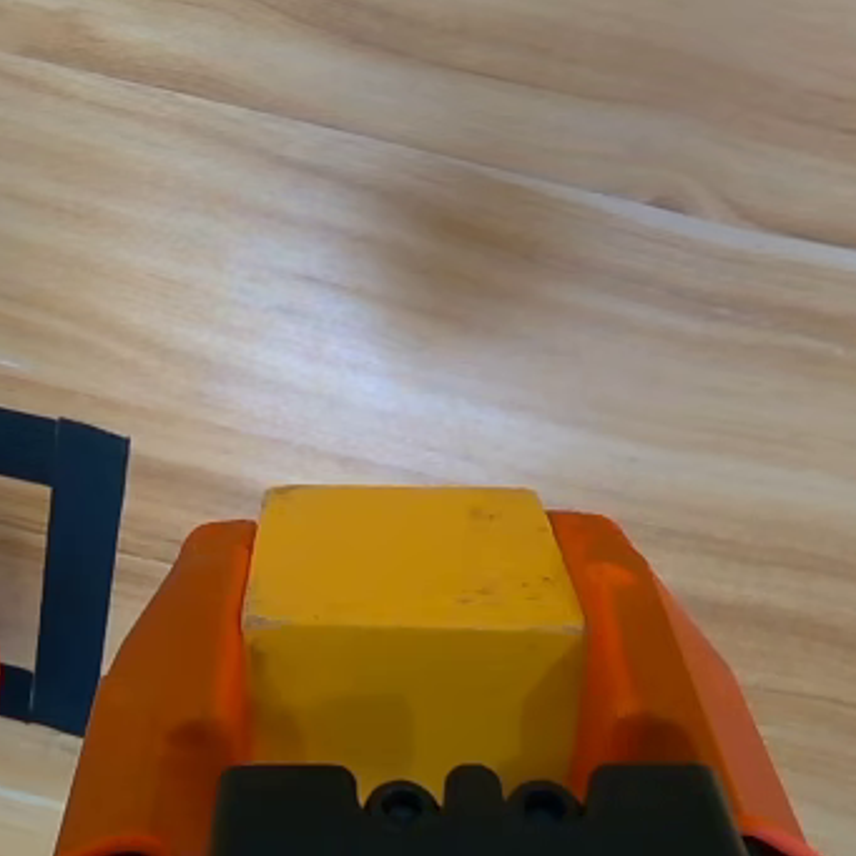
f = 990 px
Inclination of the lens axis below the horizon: 70°
